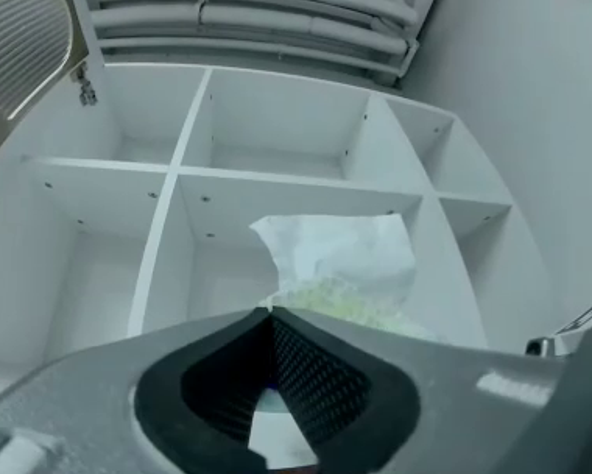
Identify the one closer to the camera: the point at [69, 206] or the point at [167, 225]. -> the point at [167, 225]
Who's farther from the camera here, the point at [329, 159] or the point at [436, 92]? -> the point at [436, 92]
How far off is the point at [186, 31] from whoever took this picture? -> about 0.748 m
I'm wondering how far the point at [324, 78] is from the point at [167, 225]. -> about 1.208 m
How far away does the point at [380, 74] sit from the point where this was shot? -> about 1.176 m
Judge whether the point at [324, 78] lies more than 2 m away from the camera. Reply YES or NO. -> NO
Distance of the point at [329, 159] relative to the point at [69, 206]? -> about 0.669 m
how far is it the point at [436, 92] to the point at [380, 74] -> about 0.383 m
